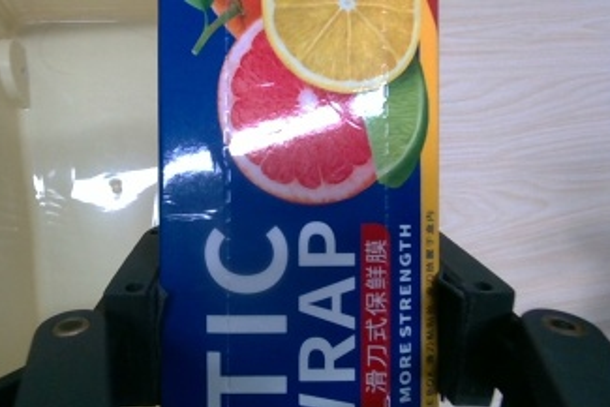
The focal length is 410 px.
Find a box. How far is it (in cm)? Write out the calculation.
Position in the image: (299, 79)
Edges: (162, 225), (436, 225)
Span in the image = 436 - 162 = 274 px
Actual span ≈ 5.4 cm
Depth = focal length · actual span / span in the image = 410 · 5.4 / 274 = 8.1 cm
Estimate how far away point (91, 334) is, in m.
0.07
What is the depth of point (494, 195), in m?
0.41
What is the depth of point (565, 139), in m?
0.43
